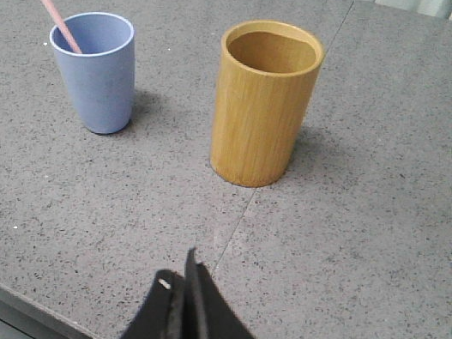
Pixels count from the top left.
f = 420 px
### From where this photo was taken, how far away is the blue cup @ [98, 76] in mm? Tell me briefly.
It's roughly 393 mm from the lens.

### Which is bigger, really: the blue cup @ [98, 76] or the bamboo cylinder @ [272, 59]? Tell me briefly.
The bamboo cylinder, by longest dimension.

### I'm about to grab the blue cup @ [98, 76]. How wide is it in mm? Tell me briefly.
Just about 69 mm.

